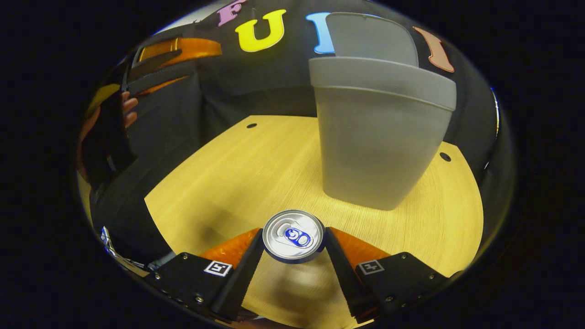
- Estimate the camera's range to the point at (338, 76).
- roughly 128 millimetres
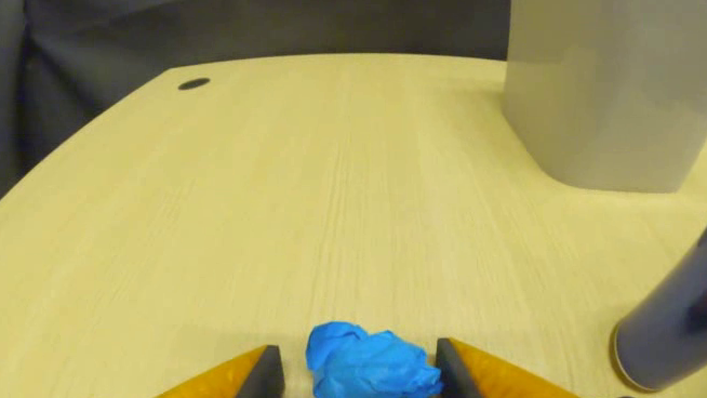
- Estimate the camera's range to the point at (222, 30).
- roughly 632 millimetres
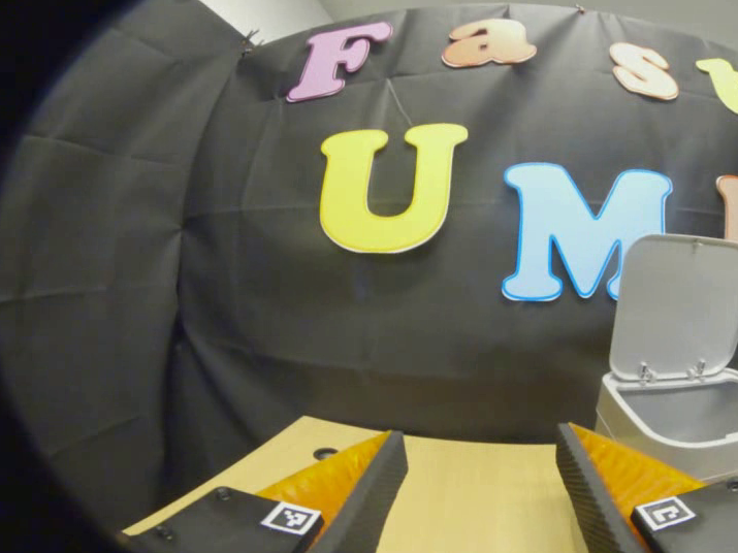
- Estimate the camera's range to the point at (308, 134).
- roughly 838 millimetres
